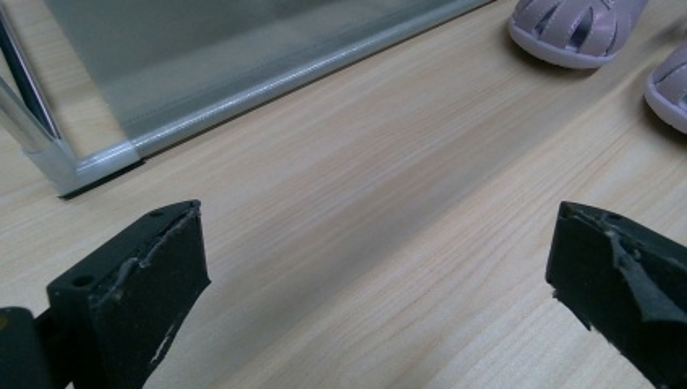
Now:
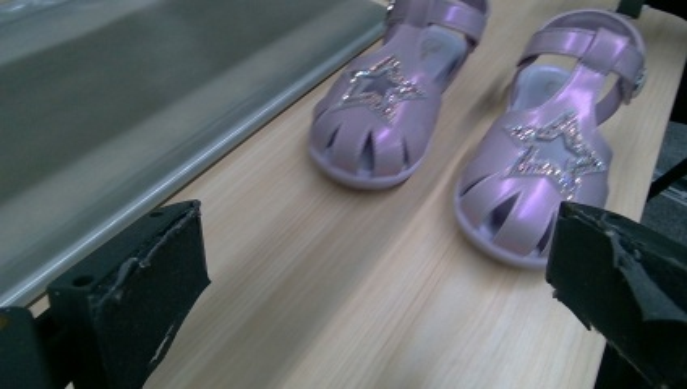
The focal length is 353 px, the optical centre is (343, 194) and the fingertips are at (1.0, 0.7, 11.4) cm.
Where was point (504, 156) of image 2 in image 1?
out of view
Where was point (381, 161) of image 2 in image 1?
[592, 38]
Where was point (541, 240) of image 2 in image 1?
out of view
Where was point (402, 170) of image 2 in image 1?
[601, 56]
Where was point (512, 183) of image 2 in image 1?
out of view
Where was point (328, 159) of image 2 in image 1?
[536, 36]
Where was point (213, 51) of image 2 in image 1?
out of view
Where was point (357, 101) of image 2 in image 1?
out of view
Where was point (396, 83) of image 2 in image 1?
out of view
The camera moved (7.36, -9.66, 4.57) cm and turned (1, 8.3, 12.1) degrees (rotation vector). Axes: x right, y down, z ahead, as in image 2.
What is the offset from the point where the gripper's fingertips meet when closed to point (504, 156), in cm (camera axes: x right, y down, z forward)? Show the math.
Same point in image 1: out of view, so can't triangulate
Estimated depth: about 16.8 cm
Right of the camera = (x - centre x) * depth / focal length = (504 - 343) * 16.8 / 353 = 7.7 cm
Down from the camera = (y - centre y) * depth / focal length = (156 - 194) * 16.8 / 353 = -1.8 cm
From the fingertips = (right, down, depth) - fingertips = (7.7, -1.8, 16.8) - (1.0, 0.7, 11.4) = (6.7, -2.5, 5.4) cm
Between the fingers? no
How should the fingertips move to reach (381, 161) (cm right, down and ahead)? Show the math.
Same point in image 1: (592, 38)
Lens distortion: small
Without the rotation = (592, 38) rotated by (-1, -8.3, -12.1) degrees = (488, 18)
Disparity in y = 18 - 161 = -143 px
Pixels from centre = 18 - 194 = -176 px
Depth = (focal length * move down - pixels from centre * move ahead) / disparity = (353 * (-9.66) - (-176) * 4.57) / (-143) = (-3409.98 - (-804.32)) / (-143) = -2605.66 / (-143) = 18.2 cm
Right of the camera = (x - centre x) * depth / focal length = (381 - 343) * 18.2 / 353 = 2.0 cm
Down from the camera = (y - centre y) * depth / focal length = (161 - 194) * 18.2 / 353 = -1.7 cm
From the fingertips = (right, down, depth) - fingertips = (2.0, -1.7, 18.2) - (1.0, 0.7, 11.4) = (1.0, -2.4, 6.8) cm
Between the fingers? no
